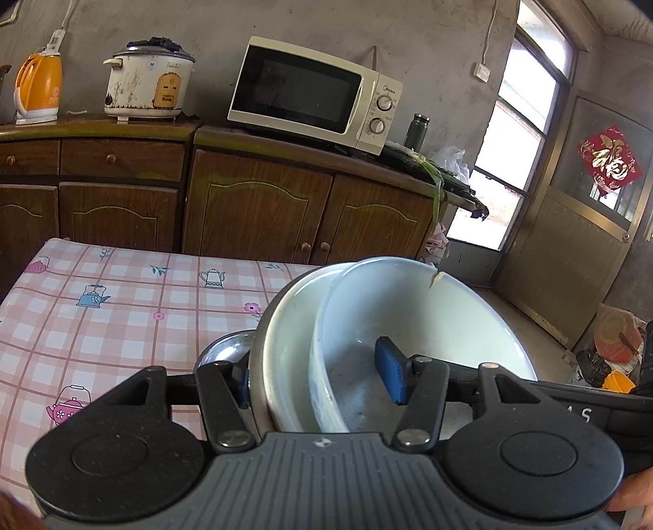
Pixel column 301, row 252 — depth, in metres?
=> 0.765
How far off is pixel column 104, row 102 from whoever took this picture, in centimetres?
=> 69.4
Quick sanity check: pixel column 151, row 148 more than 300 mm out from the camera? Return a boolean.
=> true
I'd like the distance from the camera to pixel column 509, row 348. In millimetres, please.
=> 128
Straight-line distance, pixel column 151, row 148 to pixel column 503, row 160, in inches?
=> 68.8
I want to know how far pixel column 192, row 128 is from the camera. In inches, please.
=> 21.9
